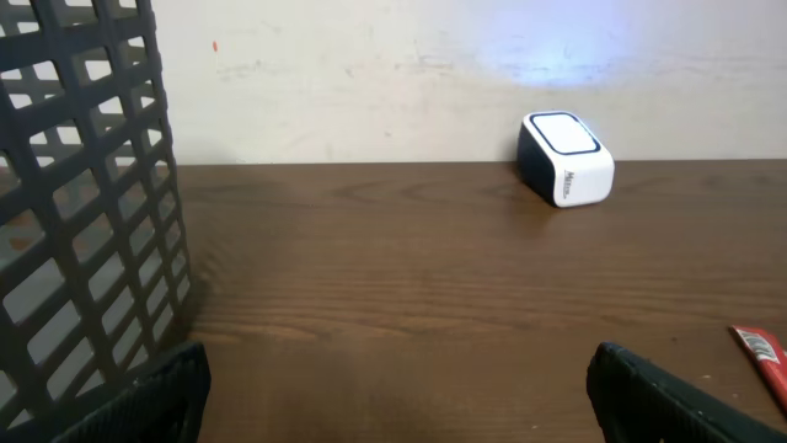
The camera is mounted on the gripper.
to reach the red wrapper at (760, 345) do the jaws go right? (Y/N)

Y

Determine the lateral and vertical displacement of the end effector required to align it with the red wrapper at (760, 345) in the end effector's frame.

29.0 centimetres to the right and 15.4 centimetres down

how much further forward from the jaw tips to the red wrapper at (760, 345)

17.0 centimetres

